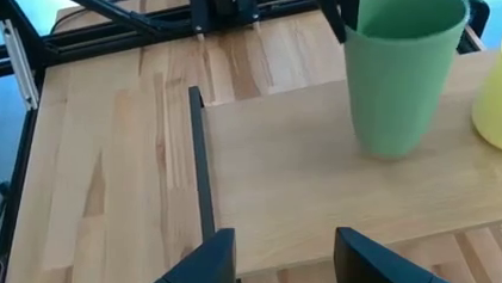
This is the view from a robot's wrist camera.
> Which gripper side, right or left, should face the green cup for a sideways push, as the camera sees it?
Right.
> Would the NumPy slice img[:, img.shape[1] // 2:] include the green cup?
Yes.
